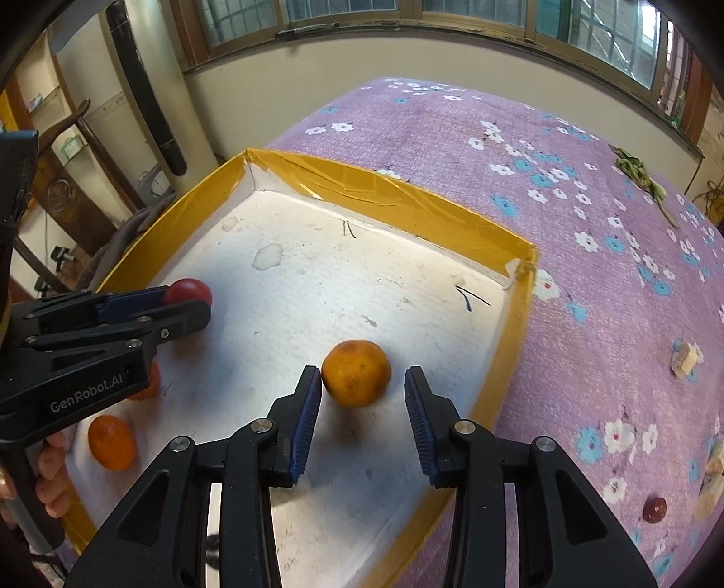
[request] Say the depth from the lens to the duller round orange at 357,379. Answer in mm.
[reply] 108mm
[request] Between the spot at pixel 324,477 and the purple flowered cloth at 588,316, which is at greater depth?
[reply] the purple flowered cloth at 588,316
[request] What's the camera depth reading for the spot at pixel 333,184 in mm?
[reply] 183mm
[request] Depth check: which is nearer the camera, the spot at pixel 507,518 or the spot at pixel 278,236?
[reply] the spot at pixel 507,518
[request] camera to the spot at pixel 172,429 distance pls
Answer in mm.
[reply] 125mm
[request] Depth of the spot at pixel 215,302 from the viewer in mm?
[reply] 167mm
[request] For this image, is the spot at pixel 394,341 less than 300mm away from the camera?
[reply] yes
